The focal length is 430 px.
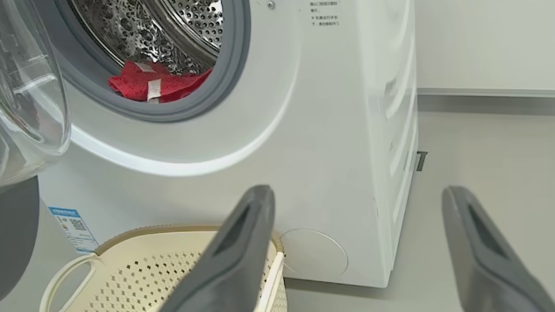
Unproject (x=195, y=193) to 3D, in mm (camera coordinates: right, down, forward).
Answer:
(-114, 54, 627)

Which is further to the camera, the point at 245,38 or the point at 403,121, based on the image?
the point at 403,121

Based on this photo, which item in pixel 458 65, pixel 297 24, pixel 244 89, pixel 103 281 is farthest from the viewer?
pixel 458 65

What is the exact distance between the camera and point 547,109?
40.25 inches

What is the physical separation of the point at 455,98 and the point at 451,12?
0.989 ft

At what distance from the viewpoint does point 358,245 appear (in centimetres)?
57.9

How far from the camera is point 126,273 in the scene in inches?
25.68

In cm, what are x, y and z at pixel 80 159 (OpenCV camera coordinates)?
(-28.6, 0.7, 68.0)

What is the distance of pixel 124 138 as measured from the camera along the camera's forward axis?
64.7 centimetres

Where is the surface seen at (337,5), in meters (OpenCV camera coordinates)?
(0.059, -0.145, 0.428)

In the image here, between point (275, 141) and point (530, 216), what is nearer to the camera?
point (275, 141)

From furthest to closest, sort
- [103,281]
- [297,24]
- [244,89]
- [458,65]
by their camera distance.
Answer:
[458,65] > [103,281] > [244,89] > [297,24]

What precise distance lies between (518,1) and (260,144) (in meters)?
0.693

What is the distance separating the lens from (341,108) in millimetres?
481

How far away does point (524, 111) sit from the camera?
1.035m

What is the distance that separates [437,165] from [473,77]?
25.1 centimetres

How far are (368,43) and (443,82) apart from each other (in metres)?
0.649

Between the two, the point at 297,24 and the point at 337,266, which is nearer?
the point at 297,24

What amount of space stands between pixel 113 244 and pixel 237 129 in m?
0.255

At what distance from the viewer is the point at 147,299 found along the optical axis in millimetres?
683

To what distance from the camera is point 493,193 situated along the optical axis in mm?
784

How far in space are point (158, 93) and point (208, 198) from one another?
15.5cm

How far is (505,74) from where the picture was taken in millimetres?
953
